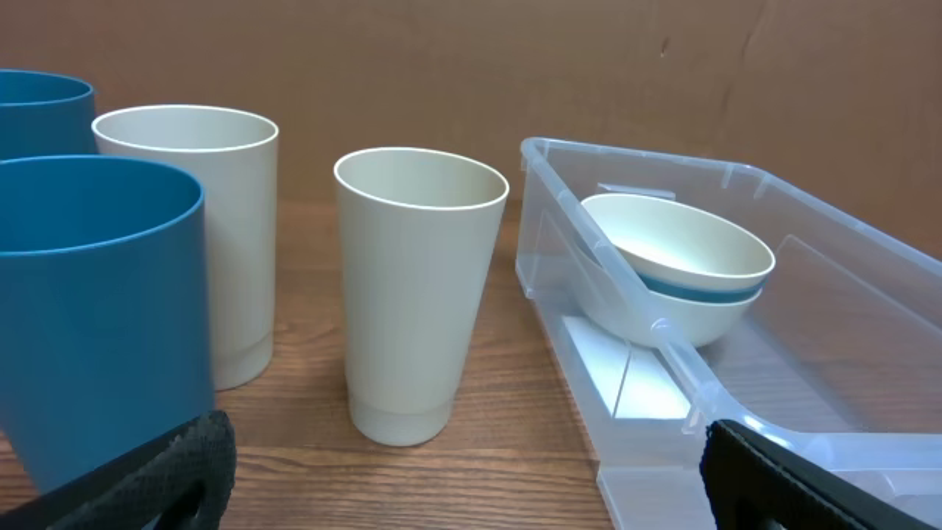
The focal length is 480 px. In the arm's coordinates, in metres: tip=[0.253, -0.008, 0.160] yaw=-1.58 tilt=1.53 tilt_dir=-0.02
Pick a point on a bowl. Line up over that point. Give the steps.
Bowl: pixel (704, 318)
Spot straight below the gripper: below the picture
Offset right in the picture ≈ 0.202 m
Offset up in the picture ≈ 0.239 m
Picture right, in the arm's axes = (cos(yaw), sin(yaw)) = (cos(-1.58), sin(-1.58)) = (-0.009, -1.000)
Picture up, in the arm's axes = (-sin(yaw), cos(yaw)) = (1.000, -0.009)
Move = offset right × picture right + offset up × picture up = 0.202 × (-0.009, -1.000) + 0.239 × (1.000, -0.009) = (0.237, -0.204) m
New position = tip + move = (0.253, -0.008) + (0.237, -0.204) = (0.490, -0.212) m
Distance to move = √(0.237² + (-0.204)²) = 0.313 m
Lined up already (within 0.02 m)? 0.313 ≥ 0.02, so no
